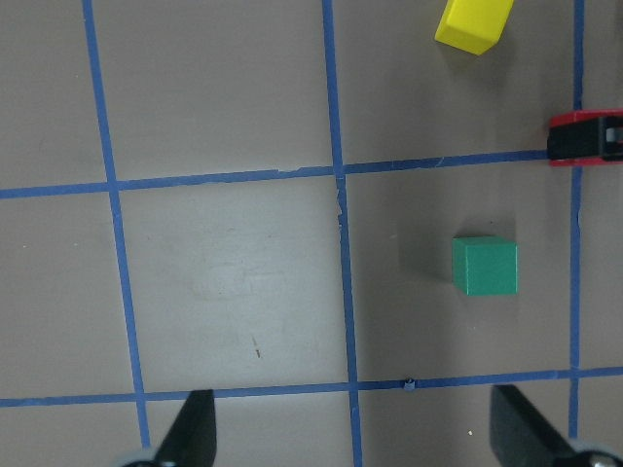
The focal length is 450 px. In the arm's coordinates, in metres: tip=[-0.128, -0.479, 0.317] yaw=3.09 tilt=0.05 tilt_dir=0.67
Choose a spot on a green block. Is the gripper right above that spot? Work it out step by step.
Green block: at (483, 260)
Going straight down, the gripper lands at: (337, 247)
Error right in the picture ≈ 0.137 m
Error up in the picture ≈ -0.005 m
Picture right, in the arm's axes = (cos(yaw), sin(yaw)) = (cos(3.09), sin(3.09)) = (-0.999, 0.052)
Picture up, in the arm's axes = (-sin(yaw), cos(yaw)) = (-0.052, -0.999)
Move = error right × picture right + error up × picture up = 0.137 × (-0.999, 0.052) + (-0.005) × (-0.052, -0.999) = (-0.137, 0.012) m
Target = tip + move = (-0.128, -0.479) + (-0.137, 0.012) = (-0.265, -0.467) m
Distance to move = √((-0.137)² + 0.012²) = 0.138 m
Lined up (within 0.02 m)? 0.138 ≥ 0.02, so no
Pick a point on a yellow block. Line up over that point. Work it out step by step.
Yellow block: at (472, 23)
Going straight down, the gripper lands at: (337, 247)
Error right in the picture ≈ 0.118 m
Error up in the picture ≈ 0.207 m
Picture right, in the arm's axes = (cos(yaw), sin(yaw)) = (cos(3.09), sin(3.09)) = (-0.999, 0.052)
Picture up, in the arm's axes = (-sin(yaw), cos(yaw)) = (-0.052, -0.999)
Move = error right × picture right + error up × picture up = 0.118 × (-0.999, 0.052) + 0.207 × (-0.052, -0.999) = (-0.129, -0.201) m
Target = tip + move = (-0.128, -0.479) + (-0.129, -0.201) = (-0.257, -0.680) m
Distance to move = √((-0.129)² + (-0.201)²) = 0.239 m
Lined up before the move (within 0.02 m)? 0.239 ≥ 0.02, so no
